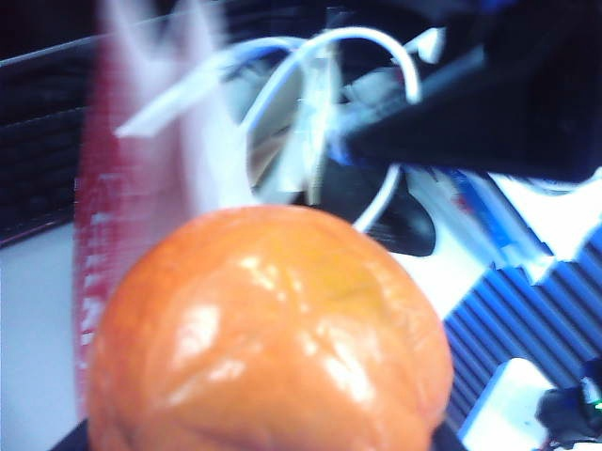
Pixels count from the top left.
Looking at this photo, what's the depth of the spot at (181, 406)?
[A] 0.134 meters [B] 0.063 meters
[B]
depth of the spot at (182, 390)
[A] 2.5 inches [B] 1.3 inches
[A]
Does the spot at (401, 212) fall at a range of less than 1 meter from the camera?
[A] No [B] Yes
[B]
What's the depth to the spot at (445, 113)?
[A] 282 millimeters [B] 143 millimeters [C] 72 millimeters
[B]
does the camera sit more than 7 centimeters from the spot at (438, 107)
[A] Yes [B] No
[A]
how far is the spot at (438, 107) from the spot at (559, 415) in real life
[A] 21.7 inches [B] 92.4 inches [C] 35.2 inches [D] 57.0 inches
[A]
